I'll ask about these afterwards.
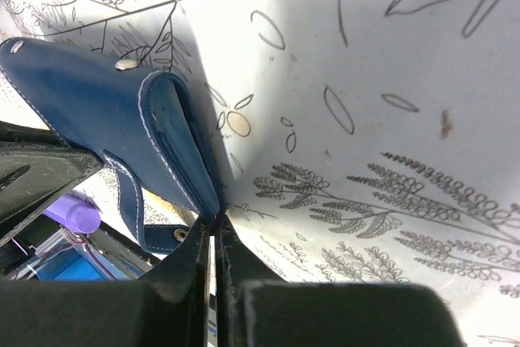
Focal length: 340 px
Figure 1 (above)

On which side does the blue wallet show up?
left
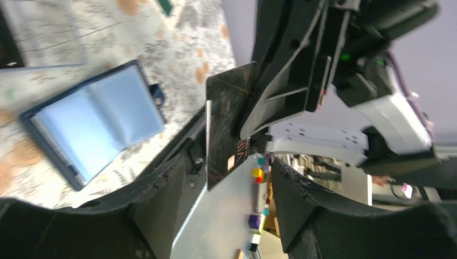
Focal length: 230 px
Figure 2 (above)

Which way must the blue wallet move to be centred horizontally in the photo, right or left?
right
